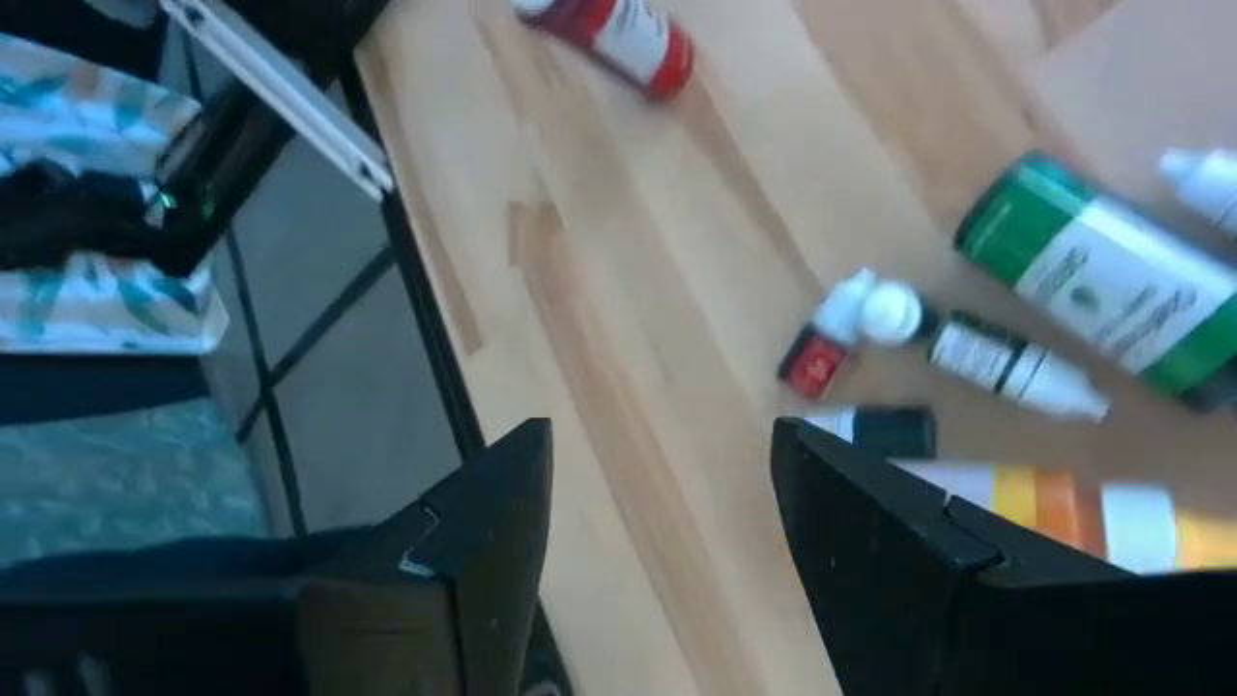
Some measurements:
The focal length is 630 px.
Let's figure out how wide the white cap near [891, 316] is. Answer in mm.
about 19 mm
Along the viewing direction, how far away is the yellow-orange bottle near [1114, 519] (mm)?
about 159 mm
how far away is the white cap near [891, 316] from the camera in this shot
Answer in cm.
about 18.1 cm
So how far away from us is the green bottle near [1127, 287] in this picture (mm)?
about 154 mm
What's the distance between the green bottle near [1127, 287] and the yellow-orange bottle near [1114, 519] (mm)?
about 59 mm
